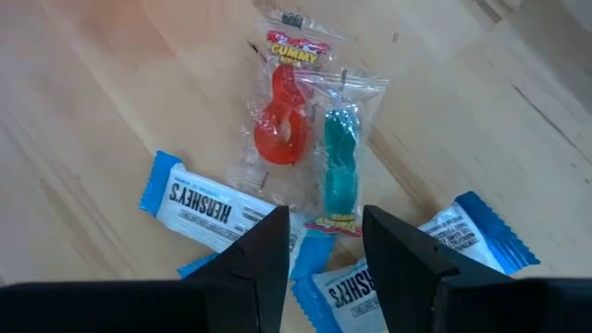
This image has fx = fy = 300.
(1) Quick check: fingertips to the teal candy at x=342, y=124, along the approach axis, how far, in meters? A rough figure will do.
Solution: 0.03 m
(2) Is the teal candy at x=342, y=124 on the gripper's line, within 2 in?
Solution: Yes
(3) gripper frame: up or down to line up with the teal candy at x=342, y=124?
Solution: Up
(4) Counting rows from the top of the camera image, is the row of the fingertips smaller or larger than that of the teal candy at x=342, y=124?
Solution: Larger
